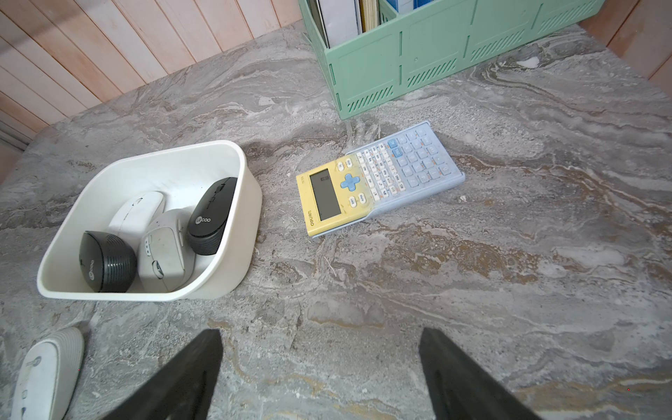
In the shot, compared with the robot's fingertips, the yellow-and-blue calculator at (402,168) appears higher.
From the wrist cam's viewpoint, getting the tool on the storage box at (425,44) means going up.
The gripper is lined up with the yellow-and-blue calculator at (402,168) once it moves 0.083 metres right and 0.011 metres up.
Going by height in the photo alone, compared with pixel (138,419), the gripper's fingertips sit higher.
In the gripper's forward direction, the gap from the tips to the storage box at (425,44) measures 0.259 metres.
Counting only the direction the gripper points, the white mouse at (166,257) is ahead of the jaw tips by 0.144 metres.
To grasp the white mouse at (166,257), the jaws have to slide left.
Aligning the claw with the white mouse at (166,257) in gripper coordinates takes 0.173 metres left and 0.074 metres down.
